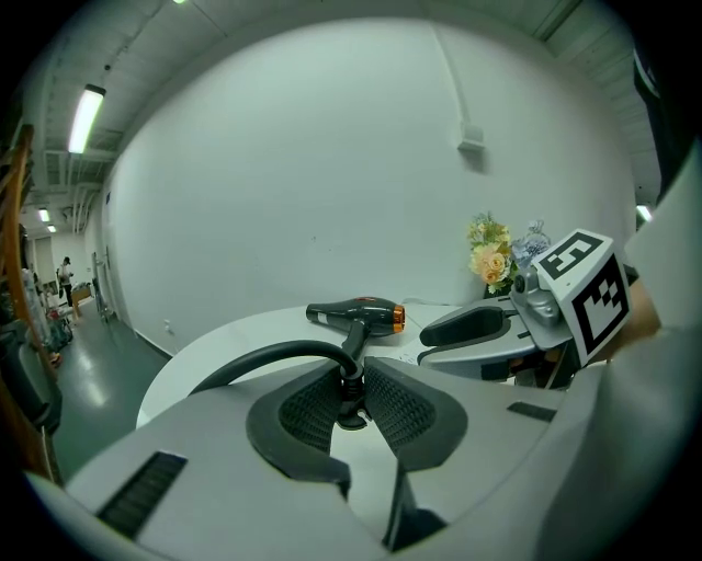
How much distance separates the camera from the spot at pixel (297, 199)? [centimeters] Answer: Roughly 53.7 centimeters.
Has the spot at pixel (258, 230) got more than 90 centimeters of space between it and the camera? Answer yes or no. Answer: No
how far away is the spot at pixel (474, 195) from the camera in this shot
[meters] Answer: Roughly 0.468 meters.
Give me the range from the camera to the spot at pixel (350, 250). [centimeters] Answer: Its depth is about 55.5 centimeters.
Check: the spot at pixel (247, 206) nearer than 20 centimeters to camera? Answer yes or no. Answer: No
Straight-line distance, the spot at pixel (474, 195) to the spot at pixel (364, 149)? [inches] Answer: The distance is about 16.3 inches.
